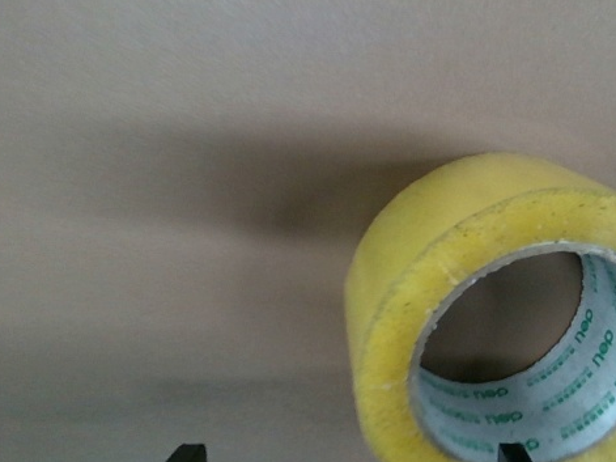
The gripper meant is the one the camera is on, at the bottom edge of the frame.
**Tool tip moves 0.7 in along its heading. Still short of the tape located at (534, 325) afterwards?**
Yes.

**How far laterally do the gripper fingers have to travel to be aligned with the tape located at (534, 325) (inches)?**
2.8 in to the right.

**To aim straight at the tape located at (534, 325), how far up or down in the gripper's frame should the gripper travel (inches)?**
1.4 in up.

